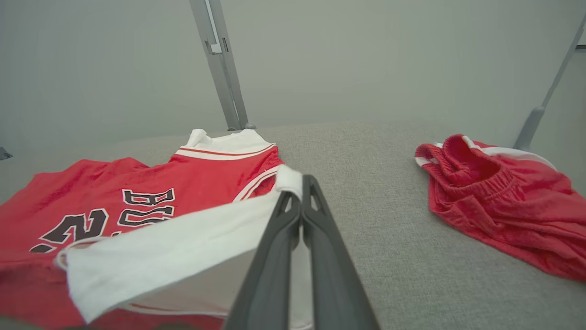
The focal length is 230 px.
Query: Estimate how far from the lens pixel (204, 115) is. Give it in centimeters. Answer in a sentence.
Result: Seen from the camera, pixel (204, 115) lies at a depth of 75.8 cm.
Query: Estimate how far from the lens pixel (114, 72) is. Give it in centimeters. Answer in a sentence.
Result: Seen from the camera, pixel (114, 72) lies at a depth of 67.6 cm.
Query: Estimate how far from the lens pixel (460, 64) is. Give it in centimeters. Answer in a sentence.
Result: Seen from the camera, pixel (460, 64) lies at a depth of 65.9 cm.
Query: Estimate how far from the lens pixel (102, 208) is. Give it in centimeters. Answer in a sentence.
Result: Seen from the camera, pixel (102, 208) lies at a depth of 26.3 cm.
